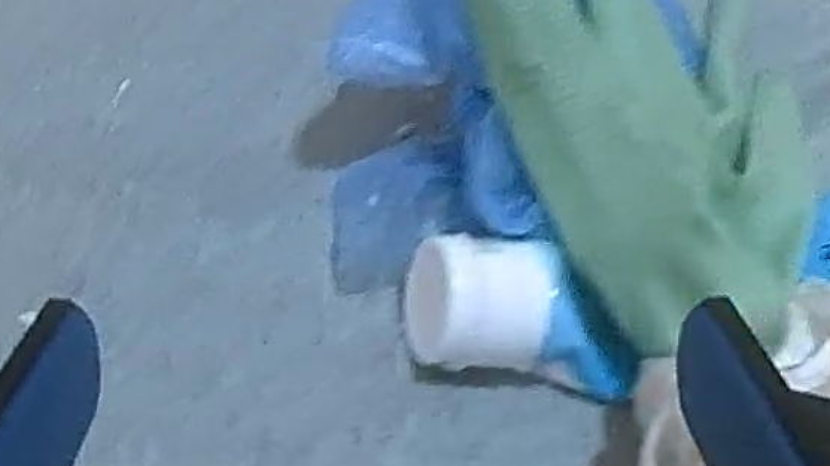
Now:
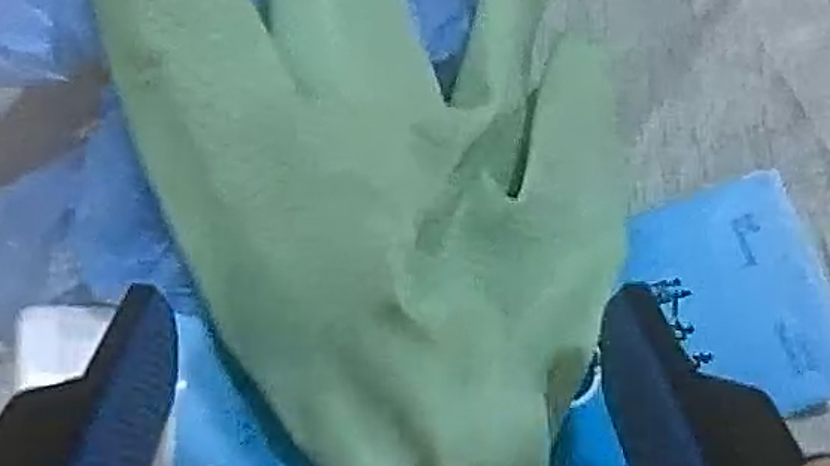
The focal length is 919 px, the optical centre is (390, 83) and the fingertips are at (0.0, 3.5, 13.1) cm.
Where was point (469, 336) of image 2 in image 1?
[731, 250]
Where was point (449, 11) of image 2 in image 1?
[686, 52]
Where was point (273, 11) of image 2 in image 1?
[600, 41]
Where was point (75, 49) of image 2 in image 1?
[447, 62]
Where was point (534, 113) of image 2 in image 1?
[750, 120]
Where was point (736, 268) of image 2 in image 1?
out of view
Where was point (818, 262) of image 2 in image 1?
out of view
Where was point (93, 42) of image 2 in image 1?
[463, 58]
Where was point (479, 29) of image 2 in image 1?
[711, 63]
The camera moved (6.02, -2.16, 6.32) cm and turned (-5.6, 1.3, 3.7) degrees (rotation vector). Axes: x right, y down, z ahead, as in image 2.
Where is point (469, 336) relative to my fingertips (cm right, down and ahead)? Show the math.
In image 1: (731, 250)
Lens distortion: too large to triangulate
Estimated depth ≈ 11.9 cm
Right of the camera = (x − centre x) × depth / focal length = (469 − 390) × 11.9 / 919 = 1.0 cm
Down from the camera = (y − centre y) × depth / focal length = (336 − 83) × 11.9 / 919 = 3.3 cm
From the fingertips = (right, down, depth) − fingertips = (1.0, 3.3, 11.9) − (0.0, 3.5, 13.1) = (1.0, -0.2, -1.2) cm
Would closing now pinch that exact spot? yes
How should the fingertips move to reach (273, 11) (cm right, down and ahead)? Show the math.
In image 1: (600, 41)
Lens distortion: small
With the camera's turn undone = (600, 41) rotated by (5.6, -1.3, -3.7) degrees = (574, -62)
Parallax in x = 574 − 273 = 301 px
Pixels from centre = 574 − 390 = 184 px
Depth = (focal length × move right − pixels from centre × move ahead) / parallax = (919 × 6.02 − 184 × 6.32) / 301 = (5532.38 − 1162.88) / 301 = 4369.5 / 301 = 14.5 cm
Right of the camera = (x − centre x) × depth / focal length = (273 − 390) × 14.5 / 919 = -1.8 cm
Down from the camera = (y − centre y) × depth / focal length = (11 − 83) × 14.5 / 919 = -1.1 cm
From the fingertips = (right, down, depth) − fingertips = (-1.8, -1.1, 14.5) − (0.0, 3.5, 13.1) = (-1.8, -4.6, 1.4) cm
Would closing now pinch that exact spot? no
